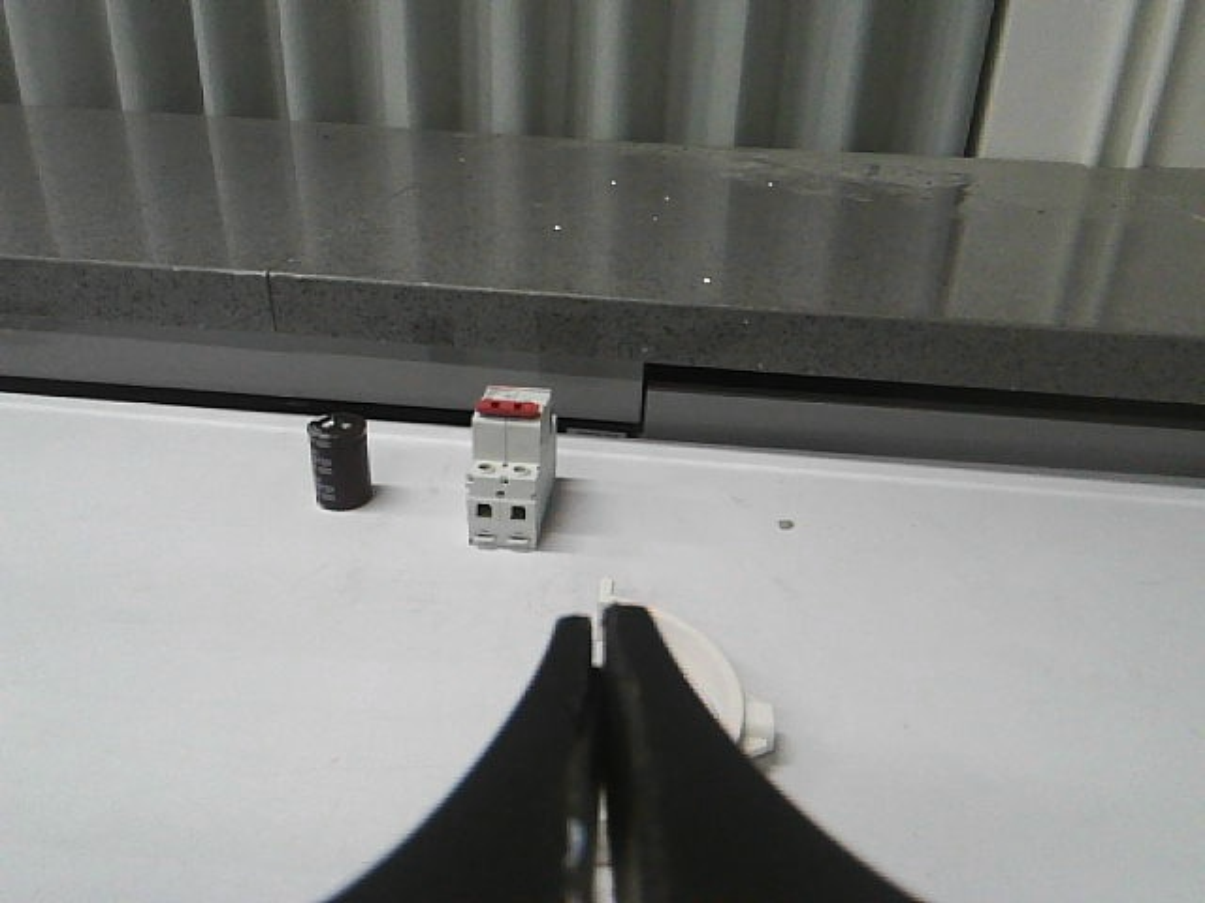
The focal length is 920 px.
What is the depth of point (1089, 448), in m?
0.59
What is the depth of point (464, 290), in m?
0.56
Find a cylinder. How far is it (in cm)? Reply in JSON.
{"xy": [336, 433], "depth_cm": 49.2}
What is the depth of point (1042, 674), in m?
0.41
